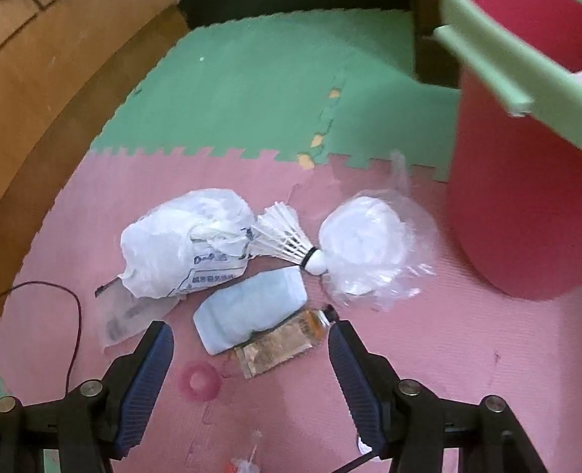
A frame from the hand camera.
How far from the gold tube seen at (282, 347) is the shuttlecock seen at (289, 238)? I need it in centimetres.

About 11.3 centimeters.

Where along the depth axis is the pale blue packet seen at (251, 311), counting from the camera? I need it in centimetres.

About 31.6 centimeters.

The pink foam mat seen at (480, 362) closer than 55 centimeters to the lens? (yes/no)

Yes.

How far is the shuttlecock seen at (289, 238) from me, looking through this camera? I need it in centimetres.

About 32.6 centimeters.

